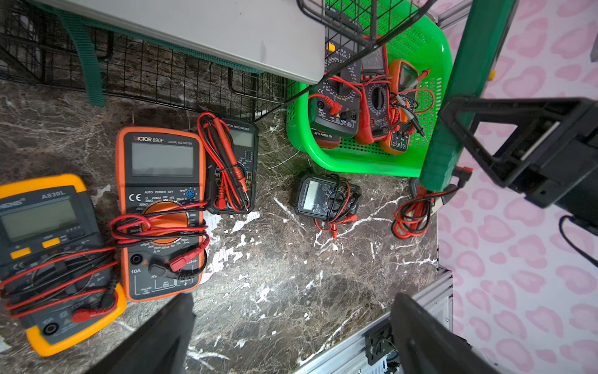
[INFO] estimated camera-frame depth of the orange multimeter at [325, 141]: 33.2 centimetres
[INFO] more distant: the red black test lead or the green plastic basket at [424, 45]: the green plastic basket
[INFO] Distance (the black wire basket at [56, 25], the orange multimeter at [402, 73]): 50.5 centimetres
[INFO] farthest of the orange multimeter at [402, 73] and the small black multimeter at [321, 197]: the orange multimeter
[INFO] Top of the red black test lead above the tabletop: 5.6 centimetres
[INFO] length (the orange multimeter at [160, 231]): 17.0 centimetres
